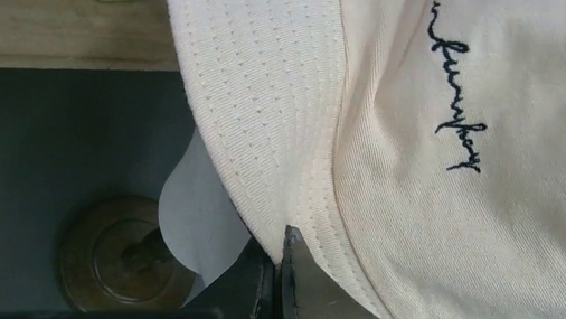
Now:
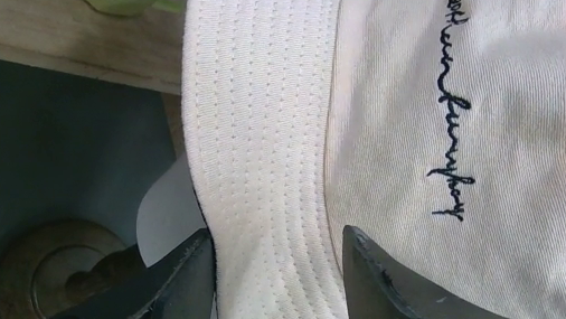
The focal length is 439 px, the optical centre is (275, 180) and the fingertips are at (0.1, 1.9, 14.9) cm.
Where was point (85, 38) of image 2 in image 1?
[90, 32]
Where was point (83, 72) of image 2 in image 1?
[93, 66]
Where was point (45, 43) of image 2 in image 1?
[51, 45]
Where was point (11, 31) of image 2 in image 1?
[18, 40]
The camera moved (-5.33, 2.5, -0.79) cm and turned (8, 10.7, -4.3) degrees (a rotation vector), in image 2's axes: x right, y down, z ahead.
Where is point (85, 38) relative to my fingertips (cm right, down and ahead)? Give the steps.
Same point in image 1: (90, 32)
Lens distortion: small
With the camera's turn undone = (90, 32) rotated by (-8, -10.7, 4.3) degrees = (5, 69)
Disparity in x = 5 - 85 = -80 px
Pixels from centre = 5 - 275 = -270 px
Depth = (focal length * move right - pixels from centre * move ahead) / disparity = (439 * (-5.33) - (-270) * (-0.79)) / (-80) = (-2339.87 - 213.3) / (-80) = -2553.17 / (-80) = 31.9 cm
Right of the camera: about -14.0 cm
Down from the camera: about -10.4 cm
Offset = (right, down, depth) - fingertips = (-14.0, -10.4, 31.9) - (0.1, 1.9, 14.9) = (-14.1, -12.3, 17.0) cm
Is that point where the fingertips would close? no
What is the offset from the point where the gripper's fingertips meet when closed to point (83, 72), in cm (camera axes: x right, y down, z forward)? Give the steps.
Same point in image 1: (93, 66)
Lens distortion: small
With the camera's turn undone = (93, 66) rotated by (-8, -10.7, 4.3) degrees = (3, 104)
Disparity in x = 3 - 83 = -80 px
Pixels from centre = 3 - 275 = -272 px
Depth = (focal length * move right - pixels from centre * move ahead) / disparity = (439 * (-5.33) - (-272) * (-0.79)) / (-80) = (-2339.87 - 214.88) / (-80) = -2554.75 / (-80) = 31.9 cm
Right of the camera: about -14.1 cm
Down from the camera: about -8.0 cm
Offset = (right, down, depth) - fingertips = (-14.1, -8.0, 31.9) - (0.1, 1.9, 14.9) = (-14.2, -9.9, 17.0) cm
Is that point where the fingertips would close? no
